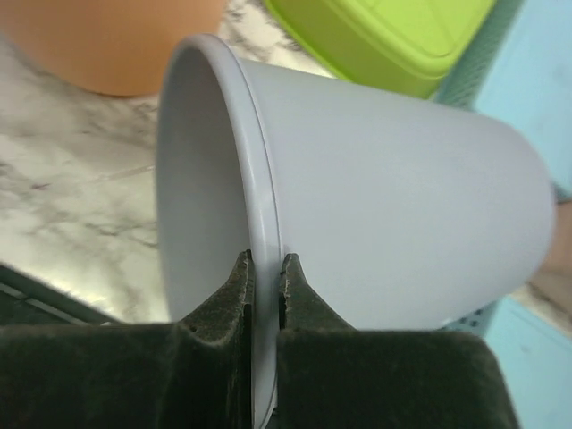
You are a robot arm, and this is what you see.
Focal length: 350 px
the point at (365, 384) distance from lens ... 3.1 cm.
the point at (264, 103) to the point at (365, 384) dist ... 13.6 cm.
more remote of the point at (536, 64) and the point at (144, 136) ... The point at (536, 64).
